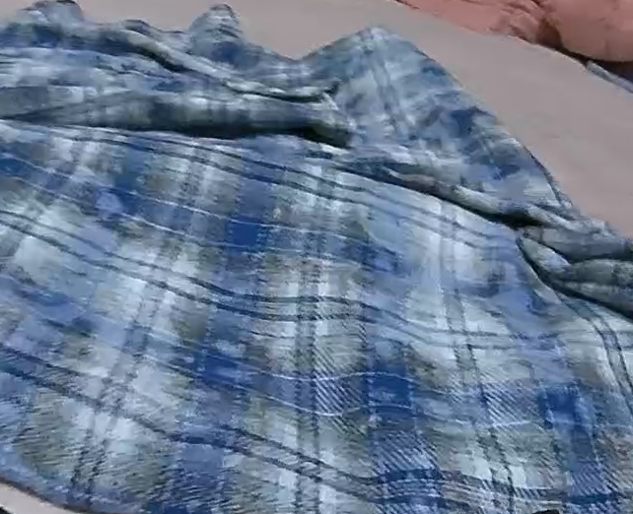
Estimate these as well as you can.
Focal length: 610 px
Q: Estimate, in the real 3D scene, the distance from the spot at (247,197) to the spot at (106,305). (in m) Return JSON.
A: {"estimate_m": 0.066}
Q: which is nearer, the spot at (359,189) or the spot at (319,440)
Return JSON.
A: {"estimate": "spot at (319,440)"}
Q: Please report the distance between the lens and the spot at (371,465). (in m) Return JSON.
A: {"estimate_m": 0.118}
Q: is the spot at (106,305) nearer to camera compared to the spot at (283,223)
Return JSON.
A: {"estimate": true}
Q: Of the two, the spot at (618,429) and the spot at (247,197), which one is farther back? Return JSON.
A: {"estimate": "spot at (247,197)"}
